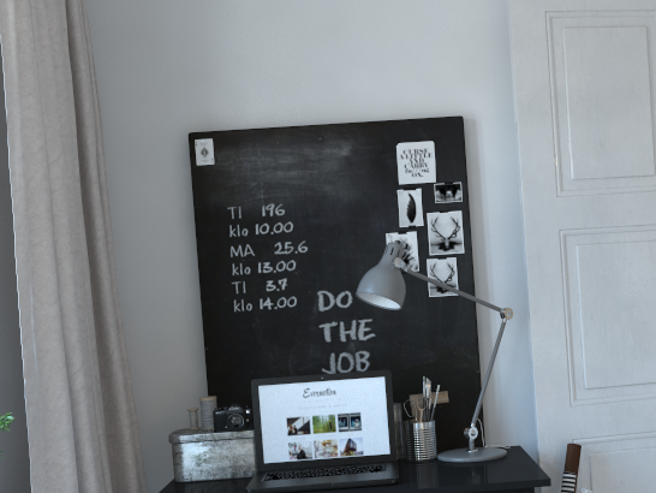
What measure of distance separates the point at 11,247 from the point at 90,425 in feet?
2.18

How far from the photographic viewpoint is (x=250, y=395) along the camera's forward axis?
12.2 ft

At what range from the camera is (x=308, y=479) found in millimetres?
3144

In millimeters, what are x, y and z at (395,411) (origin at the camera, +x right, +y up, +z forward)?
(225, -550, 3516)

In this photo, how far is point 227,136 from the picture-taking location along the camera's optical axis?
3.75 m

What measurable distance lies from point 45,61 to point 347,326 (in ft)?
4.26

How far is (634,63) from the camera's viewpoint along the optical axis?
12.0 ft

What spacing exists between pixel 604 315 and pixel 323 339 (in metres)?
0.98

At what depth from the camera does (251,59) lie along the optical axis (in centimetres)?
382

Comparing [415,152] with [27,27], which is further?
[415,152]

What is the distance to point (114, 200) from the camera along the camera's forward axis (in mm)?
3817

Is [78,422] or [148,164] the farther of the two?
[148,164]

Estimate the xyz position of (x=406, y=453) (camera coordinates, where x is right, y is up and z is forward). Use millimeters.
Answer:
(256, -678, 3446)

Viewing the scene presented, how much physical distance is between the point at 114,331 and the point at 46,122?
0.73 m

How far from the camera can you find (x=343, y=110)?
12.4ft

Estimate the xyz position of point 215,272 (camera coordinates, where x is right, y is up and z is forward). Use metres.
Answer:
(-0.38, -0.09, 3.73)

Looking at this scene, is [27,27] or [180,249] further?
[180,249]

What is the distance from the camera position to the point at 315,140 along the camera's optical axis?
374 centimetres

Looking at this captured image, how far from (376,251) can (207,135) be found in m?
0.70

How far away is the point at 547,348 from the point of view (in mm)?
3557

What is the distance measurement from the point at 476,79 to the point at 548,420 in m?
1.22
